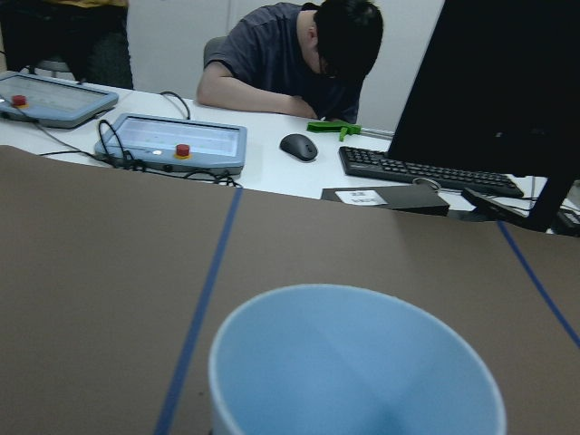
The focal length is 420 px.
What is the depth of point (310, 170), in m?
0.94
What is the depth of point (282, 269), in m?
0.47
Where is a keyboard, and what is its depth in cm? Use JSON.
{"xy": [367, 163], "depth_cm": 98.0}
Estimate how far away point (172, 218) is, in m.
0.52
